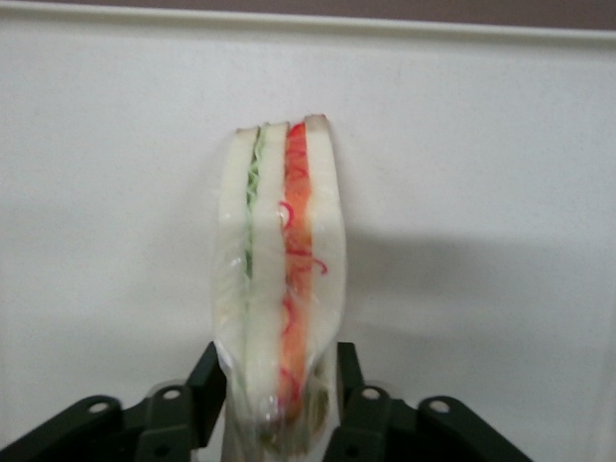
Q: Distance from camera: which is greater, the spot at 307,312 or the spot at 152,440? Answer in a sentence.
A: The farther one is the spot at 307,312.
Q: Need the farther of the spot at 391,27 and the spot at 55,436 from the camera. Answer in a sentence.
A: The spot at 391,27 sits farther back.
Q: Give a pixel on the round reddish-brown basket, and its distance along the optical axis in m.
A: I can't spot any round reddish-brown basket.
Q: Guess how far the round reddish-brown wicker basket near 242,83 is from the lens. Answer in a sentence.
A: I don't see the round reddish-brown wicker basket anywhere in the frame.
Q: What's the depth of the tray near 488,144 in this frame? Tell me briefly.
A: Roughly 0.193 metres.
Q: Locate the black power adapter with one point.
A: This photo doesn't show any black power adapter.
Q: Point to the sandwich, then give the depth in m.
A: 279,252, 0.138 metres
